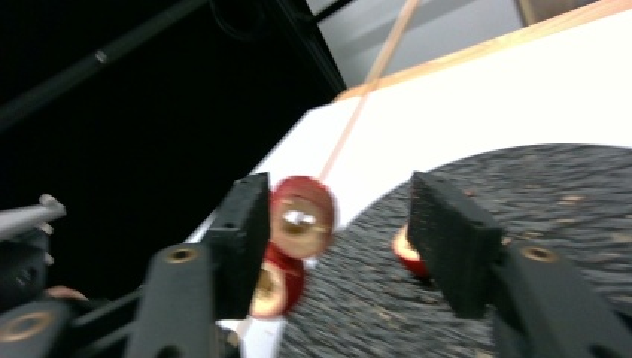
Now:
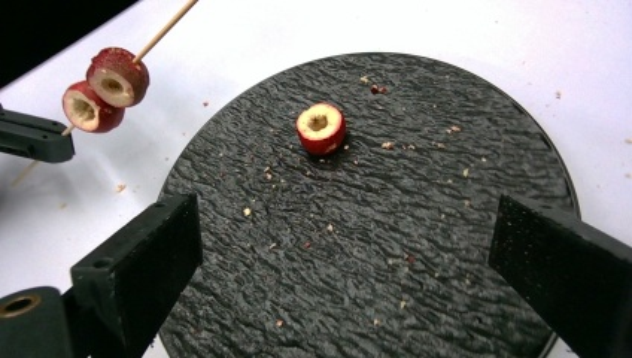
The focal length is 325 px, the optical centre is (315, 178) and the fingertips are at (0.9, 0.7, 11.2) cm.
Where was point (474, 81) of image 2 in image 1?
[561, 149]
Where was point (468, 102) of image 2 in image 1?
[570, 168]
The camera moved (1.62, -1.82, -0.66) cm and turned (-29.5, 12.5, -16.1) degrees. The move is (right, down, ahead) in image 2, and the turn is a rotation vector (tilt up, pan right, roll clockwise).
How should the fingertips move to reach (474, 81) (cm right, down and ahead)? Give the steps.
In image 1: (561, 149)
Lens distortion: small
Without the rotation = (561, 149) rotated by (29.5, -12.5, 16.1) degrees = (508, 41)
Parallax in y = 41 - 81 = -40 px
Pixels from centre = 41 - 178 = -137 px
Depth = (focal length * move down - pixels from centre * move ahead) / parallax = (325 * (-1.82) - (-137) * (-0.66)) / (-40) = (-591.5 - 90.42) / (-40) = -681.92 / (-40) = 17.0 cm
Right of the camera ≈ 8.5 cm
Down from the camera ≈ -5.2 cm
Offset = (right, down, depth) - fingertips = (8.5, -5.2, 17.0) - (0.9, 0.7, 11.2) = (7.6, -5.9, 5.8) cm
Would the fingertips close on that exact spot? no
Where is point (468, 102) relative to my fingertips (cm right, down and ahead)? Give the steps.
In image 1: (570, 168)
Lens distortion: small
Without the rotation = (570, 168) rotated by (29.5, -12.5, 16.1) degrees = (504, 62)
Parallax in y = 62 - 102 = -40 px
Pixels from centre = 62 - 178 = -116 px
Depth = (focal length * move down - pixels from centre * move ahead) / parallax = (325 * (-1.82) - (-116) * (-0.66)) / (-40) = (-591.5 - 76.56) / (-40) = -668.06 / (-40) = 16.7 cm
Right of the camera ≈ 8.0 cm
Down from the camera ≈ -4.0 cm
Offset = (right, down, depth) - fingertips = (8.0, -4.0, 16.7) - (0.9, 0.7, 11.2) = (7.1, -4.7, 5.5) cm
Would the fingertips close on that exact spot? no
